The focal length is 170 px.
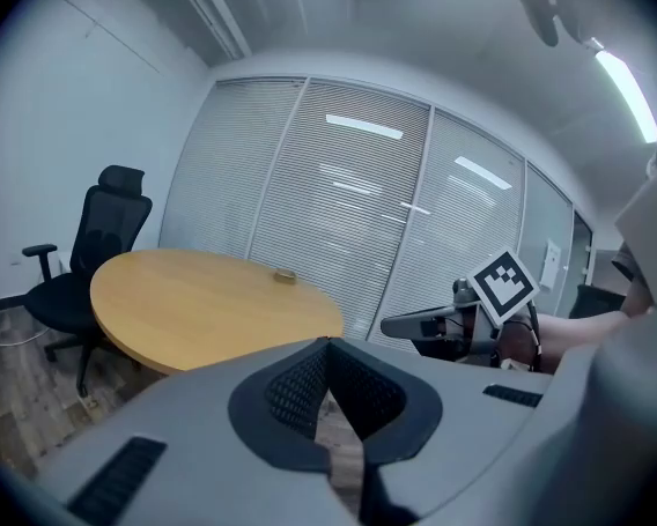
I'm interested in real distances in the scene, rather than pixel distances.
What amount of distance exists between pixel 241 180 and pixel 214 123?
31.70 inches

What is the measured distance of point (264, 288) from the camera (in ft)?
2.583

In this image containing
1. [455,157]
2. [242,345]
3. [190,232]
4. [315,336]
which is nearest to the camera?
[242,345]

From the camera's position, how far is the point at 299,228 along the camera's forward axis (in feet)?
4.252

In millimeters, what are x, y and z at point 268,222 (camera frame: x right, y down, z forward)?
(-466, -316, 1303)

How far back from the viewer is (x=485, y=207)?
1.184 meters

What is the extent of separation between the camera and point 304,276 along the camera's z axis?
4.342 ft

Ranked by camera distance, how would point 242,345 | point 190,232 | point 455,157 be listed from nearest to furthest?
point 242,345 → point 455,157 → point 190,232

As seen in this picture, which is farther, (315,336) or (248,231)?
(248,231)

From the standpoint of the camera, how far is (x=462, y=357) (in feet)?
0.563

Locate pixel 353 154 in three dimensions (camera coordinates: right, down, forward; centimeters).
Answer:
(19.6, -85.4, 122.6)

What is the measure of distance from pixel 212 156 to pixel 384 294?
76.40 inches

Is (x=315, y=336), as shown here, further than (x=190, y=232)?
No

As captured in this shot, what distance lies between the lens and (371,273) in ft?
4.248

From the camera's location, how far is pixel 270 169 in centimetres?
126.2

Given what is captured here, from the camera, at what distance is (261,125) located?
1238 millimetres

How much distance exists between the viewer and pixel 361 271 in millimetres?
1298

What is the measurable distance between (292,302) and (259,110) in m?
1.718

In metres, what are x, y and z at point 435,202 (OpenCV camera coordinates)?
(0.847, -0.472, 1.213)

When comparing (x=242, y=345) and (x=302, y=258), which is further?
(x=302, y=258)

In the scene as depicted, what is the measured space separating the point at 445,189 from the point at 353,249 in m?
0.920

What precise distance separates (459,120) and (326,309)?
78.75 inches

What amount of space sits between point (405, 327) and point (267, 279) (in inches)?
33.26
